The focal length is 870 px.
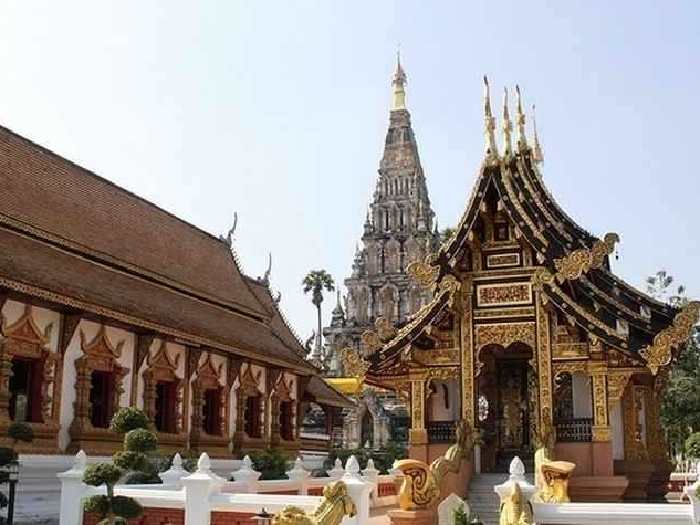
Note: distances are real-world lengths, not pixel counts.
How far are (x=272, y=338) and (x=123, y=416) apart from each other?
15.6 metres

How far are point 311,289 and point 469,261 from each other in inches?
2393

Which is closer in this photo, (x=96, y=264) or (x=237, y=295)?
(x=96, y=264)

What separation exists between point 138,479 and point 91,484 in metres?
4.46

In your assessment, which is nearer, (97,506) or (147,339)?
(97,506)

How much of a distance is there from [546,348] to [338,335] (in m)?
53.2

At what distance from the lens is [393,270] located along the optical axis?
64.3 metres

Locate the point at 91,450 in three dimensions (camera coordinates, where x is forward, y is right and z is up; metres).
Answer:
(15.36, -4.57, -3.32)

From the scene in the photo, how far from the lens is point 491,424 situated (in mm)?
14333

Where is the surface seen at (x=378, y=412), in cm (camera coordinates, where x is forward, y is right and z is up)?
(5269, 174, -912)

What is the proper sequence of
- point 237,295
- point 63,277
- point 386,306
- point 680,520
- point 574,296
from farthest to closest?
point 386,306
point 237,295
point 63,277
point 574,296
point 680,520

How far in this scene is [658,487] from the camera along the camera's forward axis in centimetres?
1388

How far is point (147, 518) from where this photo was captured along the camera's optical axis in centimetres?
991

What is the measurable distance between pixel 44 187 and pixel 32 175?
36cm

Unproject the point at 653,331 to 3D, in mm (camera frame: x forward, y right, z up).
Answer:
(12455, 4345, -983)

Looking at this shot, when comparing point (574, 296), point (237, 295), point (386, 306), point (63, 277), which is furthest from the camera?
point (386, 306)

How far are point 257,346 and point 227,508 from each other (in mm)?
12547

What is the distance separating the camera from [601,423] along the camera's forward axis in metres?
11.9

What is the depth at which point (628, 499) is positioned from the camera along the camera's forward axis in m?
12.6

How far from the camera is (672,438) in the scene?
33234 millimetres

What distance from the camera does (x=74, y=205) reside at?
765 inches

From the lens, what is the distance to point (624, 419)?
13237mm

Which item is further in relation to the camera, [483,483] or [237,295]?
[237,295]
